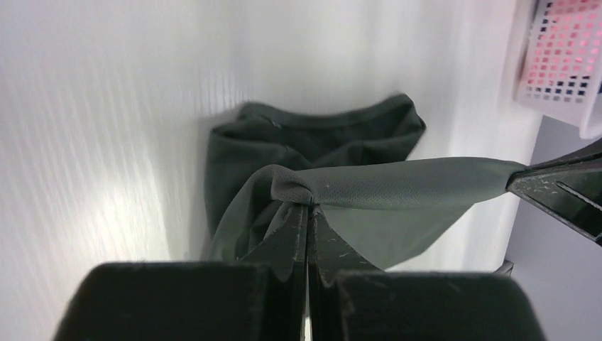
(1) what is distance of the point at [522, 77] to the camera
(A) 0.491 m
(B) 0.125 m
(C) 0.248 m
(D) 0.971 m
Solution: A
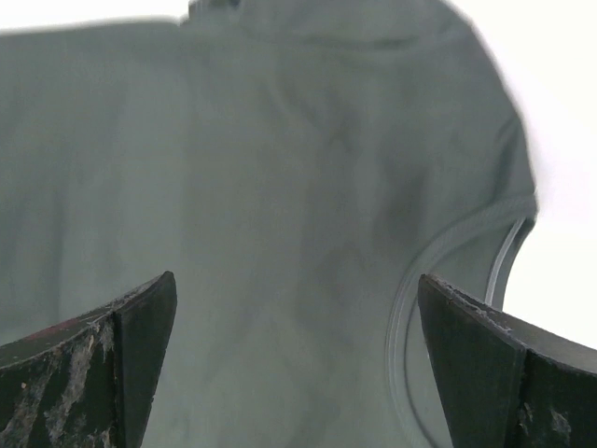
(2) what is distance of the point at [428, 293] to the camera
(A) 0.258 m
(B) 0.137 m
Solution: B
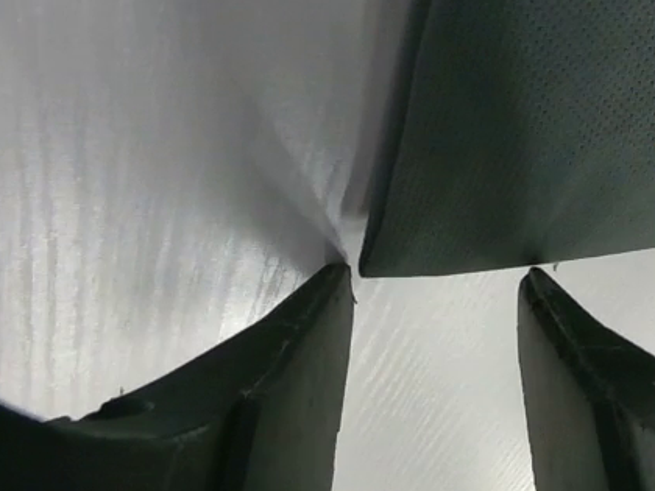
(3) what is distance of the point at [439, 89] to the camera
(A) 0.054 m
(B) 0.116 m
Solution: B
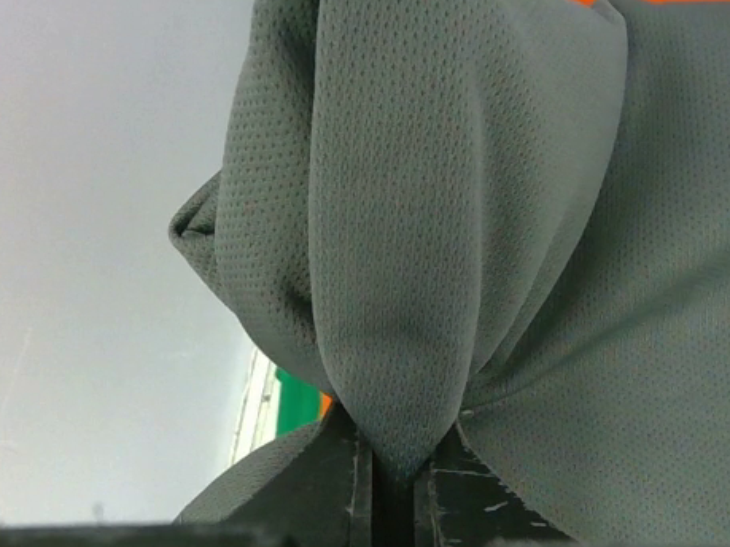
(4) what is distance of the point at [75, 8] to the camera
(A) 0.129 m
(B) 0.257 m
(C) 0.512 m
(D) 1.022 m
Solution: B
